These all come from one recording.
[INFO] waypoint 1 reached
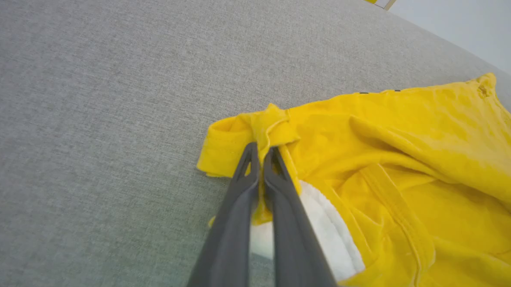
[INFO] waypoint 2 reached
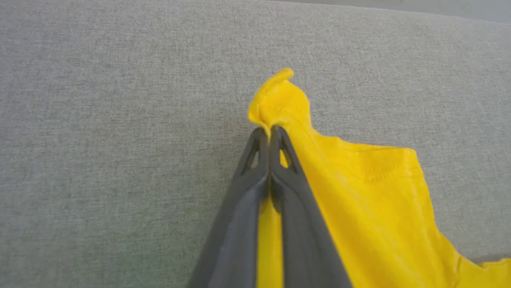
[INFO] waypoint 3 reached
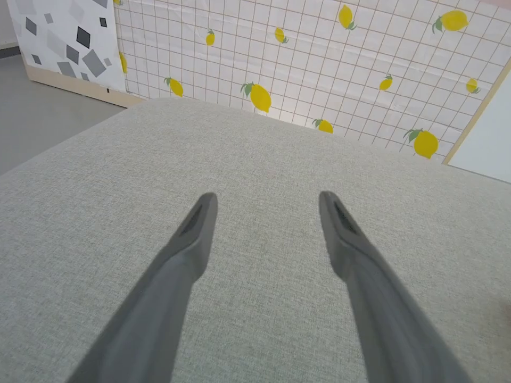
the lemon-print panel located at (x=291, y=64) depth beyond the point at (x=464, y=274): 24.3 in
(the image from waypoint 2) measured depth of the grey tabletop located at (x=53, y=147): 5.0 in
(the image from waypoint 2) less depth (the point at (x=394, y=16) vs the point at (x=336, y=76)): the point at (x=336, y=76)
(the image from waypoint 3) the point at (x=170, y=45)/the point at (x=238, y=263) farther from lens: the point at (x=170, y=45)
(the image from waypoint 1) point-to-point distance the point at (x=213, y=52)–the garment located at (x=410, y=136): 6.5 in
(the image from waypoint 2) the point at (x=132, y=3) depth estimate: 6.4 in
